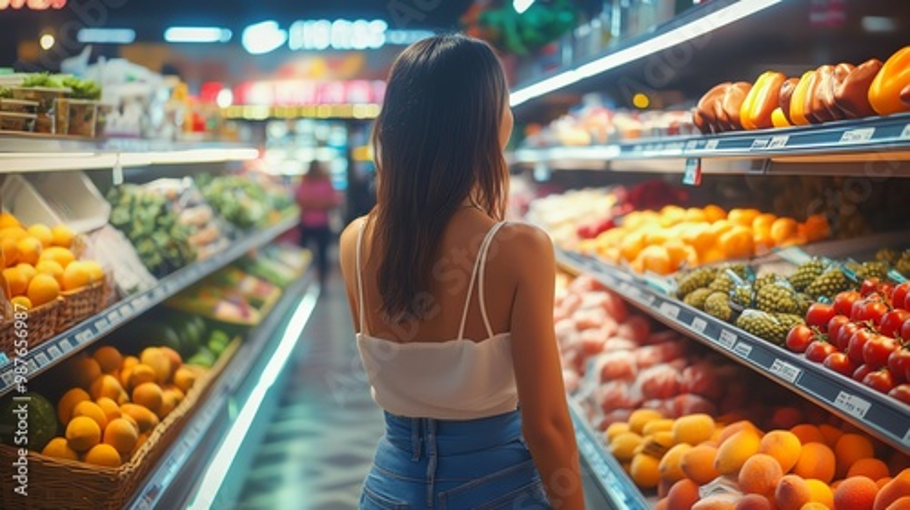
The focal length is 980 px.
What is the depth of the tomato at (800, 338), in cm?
226.0
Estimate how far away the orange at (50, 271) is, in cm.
307.2
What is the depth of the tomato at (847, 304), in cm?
229.7
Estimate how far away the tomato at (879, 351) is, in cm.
195.9
